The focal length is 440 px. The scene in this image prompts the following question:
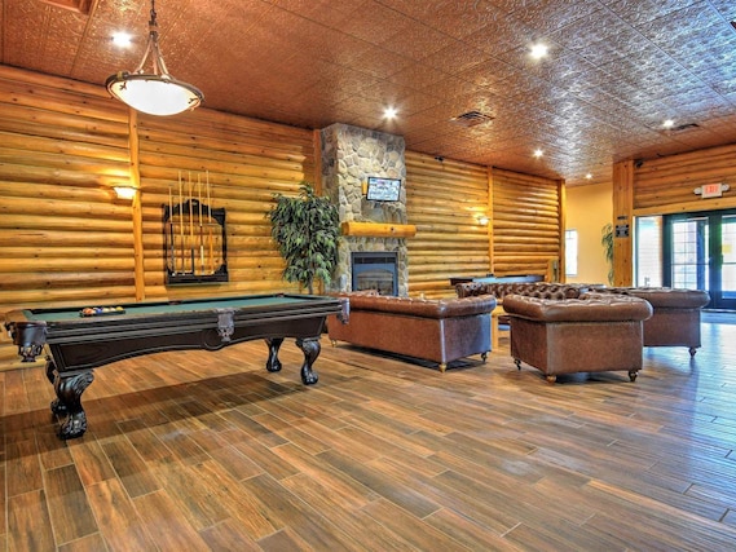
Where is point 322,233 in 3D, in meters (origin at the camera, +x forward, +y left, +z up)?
(6.97, 0.72, 0.67)

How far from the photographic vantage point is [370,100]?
249 inches

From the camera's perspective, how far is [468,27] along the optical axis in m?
4.37

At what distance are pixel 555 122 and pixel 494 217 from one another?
362 cm

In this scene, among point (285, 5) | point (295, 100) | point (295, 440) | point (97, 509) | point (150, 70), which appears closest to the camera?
point (97, 509)

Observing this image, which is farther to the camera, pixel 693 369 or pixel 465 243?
pixel 465 243

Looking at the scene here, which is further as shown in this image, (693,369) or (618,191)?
(618,191)

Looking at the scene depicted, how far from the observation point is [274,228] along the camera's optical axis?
23.0ft

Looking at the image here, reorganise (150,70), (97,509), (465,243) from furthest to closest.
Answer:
1. (465,243)
2. (150,70)
3. (97,509)

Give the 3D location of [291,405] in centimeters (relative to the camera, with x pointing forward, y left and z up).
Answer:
(361, 62, -106)

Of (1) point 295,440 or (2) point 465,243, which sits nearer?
(1) point 295,440

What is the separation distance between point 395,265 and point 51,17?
5.82 m

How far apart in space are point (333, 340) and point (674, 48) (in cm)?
536

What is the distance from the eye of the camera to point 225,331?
3353 millimetres

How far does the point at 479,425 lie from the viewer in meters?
3.06

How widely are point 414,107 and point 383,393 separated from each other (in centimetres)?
457

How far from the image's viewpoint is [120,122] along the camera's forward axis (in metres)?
5.84

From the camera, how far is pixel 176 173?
248 inches

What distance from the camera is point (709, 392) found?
3732 mm

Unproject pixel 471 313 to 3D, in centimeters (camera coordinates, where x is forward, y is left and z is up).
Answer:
(471, -111, -40)

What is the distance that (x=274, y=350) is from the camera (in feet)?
15.7

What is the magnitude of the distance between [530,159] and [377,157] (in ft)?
13.8

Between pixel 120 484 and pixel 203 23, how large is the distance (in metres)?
4.01
